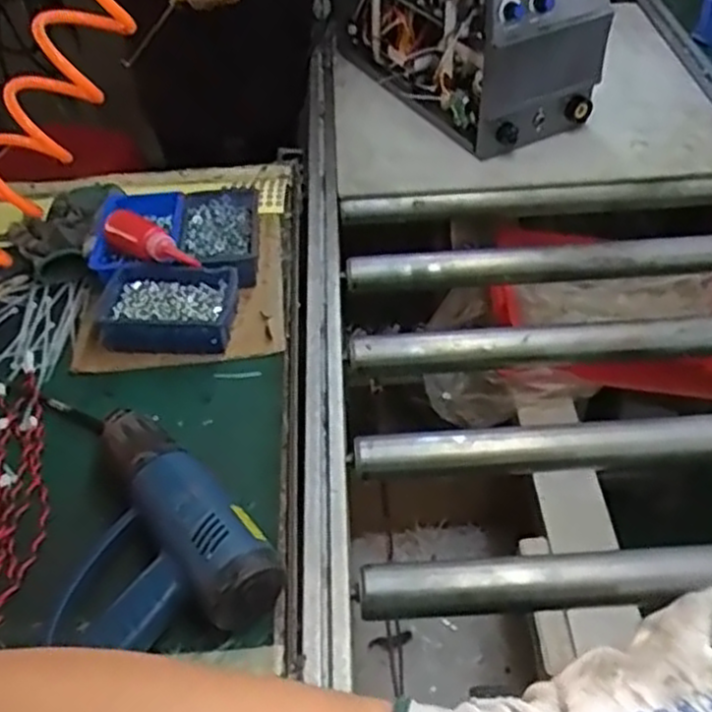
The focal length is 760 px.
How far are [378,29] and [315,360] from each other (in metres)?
0.819

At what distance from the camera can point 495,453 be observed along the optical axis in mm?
795

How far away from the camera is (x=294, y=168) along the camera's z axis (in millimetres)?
1170

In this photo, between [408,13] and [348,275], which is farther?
[408,13]

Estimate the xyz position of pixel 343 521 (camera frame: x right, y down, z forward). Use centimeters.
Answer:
(-1.2, 15.6, 71.6)

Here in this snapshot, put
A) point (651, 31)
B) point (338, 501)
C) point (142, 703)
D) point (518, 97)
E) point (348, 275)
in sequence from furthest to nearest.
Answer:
point (651, 31), point (518, 97), point (348, 275), point (338, 501), point (142, 703)

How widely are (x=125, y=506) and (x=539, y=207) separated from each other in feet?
2.527

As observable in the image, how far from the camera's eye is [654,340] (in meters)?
0.885

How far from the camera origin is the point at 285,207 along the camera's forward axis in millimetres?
1068

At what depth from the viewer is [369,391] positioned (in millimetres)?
1248

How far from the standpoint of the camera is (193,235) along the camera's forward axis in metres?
0.949

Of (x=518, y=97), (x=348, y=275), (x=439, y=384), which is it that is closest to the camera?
(x=348, y=275)

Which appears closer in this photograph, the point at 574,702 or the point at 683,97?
the point at 574,702

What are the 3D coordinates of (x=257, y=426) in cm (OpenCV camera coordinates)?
(-10.1, 7.2, 78.0)

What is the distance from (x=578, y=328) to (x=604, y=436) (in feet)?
0.452

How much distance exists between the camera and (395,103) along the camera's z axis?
1.257m

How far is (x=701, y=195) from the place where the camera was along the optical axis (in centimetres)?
112.8

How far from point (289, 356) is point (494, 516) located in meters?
0.755

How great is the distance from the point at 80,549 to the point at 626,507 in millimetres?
1047

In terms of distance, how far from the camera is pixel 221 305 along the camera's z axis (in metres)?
0.871

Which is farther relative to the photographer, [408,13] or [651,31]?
[651,31]

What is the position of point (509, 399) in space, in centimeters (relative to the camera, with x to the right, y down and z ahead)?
(21.9, 6.2, 108.5)
